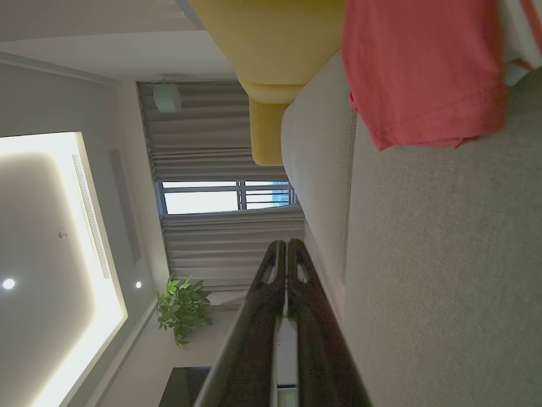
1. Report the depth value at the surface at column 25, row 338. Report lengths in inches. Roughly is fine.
Looks like 89 inches.
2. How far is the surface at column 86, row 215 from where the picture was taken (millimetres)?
About 3137 millimetres.
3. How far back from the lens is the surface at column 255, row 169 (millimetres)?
Looks like 3845 millimetres.
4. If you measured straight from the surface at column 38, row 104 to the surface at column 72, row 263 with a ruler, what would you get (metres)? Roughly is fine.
It's about 1.55 metres.
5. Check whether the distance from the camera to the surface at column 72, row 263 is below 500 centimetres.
Yes
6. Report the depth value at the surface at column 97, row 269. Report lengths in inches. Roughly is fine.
129 inches, roughly.
